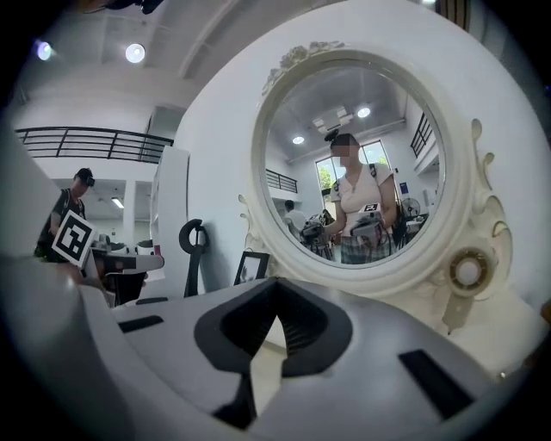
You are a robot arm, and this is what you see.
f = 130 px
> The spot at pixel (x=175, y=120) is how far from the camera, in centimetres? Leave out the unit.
302
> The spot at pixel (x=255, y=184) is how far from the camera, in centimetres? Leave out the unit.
38
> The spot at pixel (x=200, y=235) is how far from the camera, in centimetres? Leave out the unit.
73
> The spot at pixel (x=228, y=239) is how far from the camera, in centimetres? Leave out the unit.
57
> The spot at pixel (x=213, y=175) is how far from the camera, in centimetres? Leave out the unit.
69
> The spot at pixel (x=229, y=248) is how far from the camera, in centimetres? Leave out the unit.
57
